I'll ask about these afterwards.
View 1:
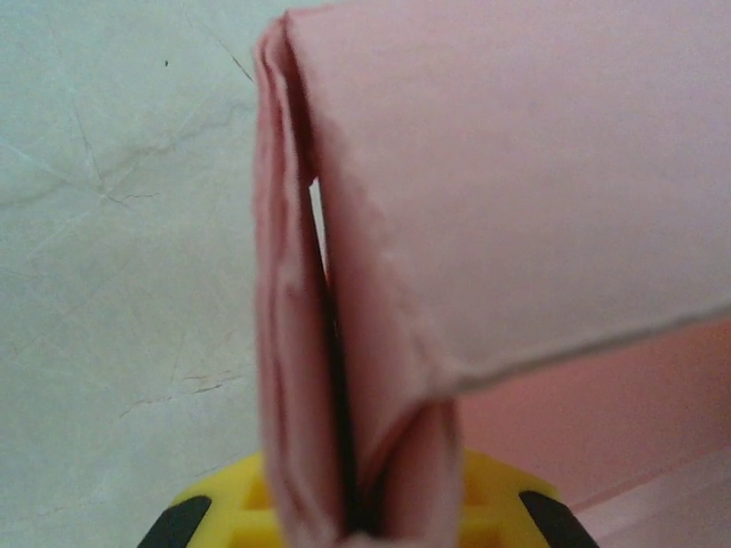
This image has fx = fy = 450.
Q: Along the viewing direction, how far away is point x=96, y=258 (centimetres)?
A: 13.1
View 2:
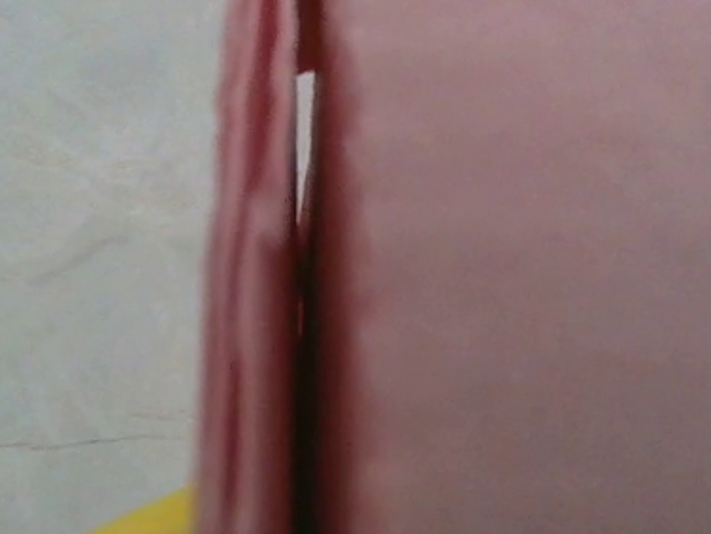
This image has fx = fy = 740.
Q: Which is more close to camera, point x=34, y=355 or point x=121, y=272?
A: point x=34, y=355
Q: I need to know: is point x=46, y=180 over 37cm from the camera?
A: No
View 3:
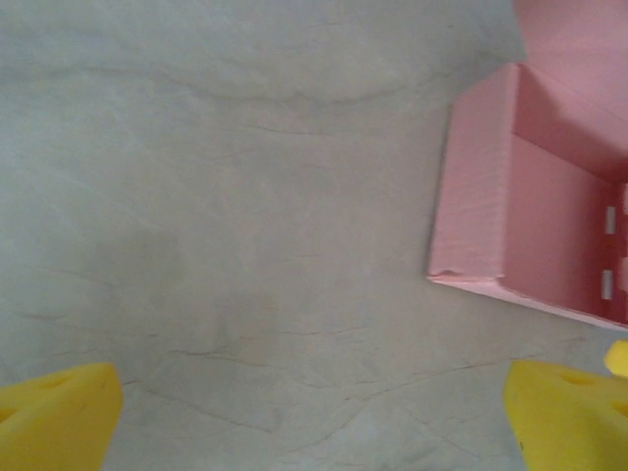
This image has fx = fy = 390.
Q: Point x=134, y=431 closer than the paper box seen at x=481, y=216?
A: Yes
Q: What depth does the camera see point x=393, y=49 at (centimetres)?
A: 19.9
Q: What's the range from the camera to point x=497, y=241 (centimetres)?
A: 16.0
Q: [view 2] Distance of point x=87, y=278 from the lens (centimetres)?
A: 22.0
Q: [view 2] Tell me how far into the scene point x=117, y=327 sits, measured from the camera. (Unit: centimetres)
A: 22.6
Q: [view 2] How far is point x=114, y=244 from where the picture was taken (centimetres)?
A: 23.1
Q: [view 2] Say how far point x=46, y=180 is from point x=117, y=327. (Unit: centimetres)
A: 5.0
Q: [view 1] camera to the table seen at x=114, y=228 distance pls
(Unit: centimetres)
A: 13.5
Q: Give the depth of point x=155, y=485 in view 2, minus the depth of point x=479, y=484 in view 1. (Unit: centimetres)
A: 15.9
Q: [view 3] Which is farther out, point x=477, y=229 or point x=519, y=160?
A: point x=519, y=160
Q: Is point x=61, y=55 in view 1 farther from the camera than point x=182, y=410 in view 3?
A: No
